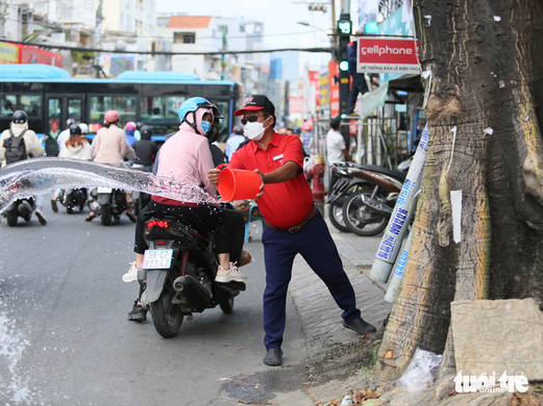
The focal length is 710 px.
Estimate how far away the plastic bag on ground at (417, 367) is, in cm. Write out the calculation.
Edges: (432, 352), (409, 392)
Actual size: about 26.2 cm
Size in the image = sqrt((432 - 409)^2 + (392 - 352)^2) = 46 px
Depth = focal length * actual size / size in the image = 710 * 26.2 / 46 = 404.4 cm
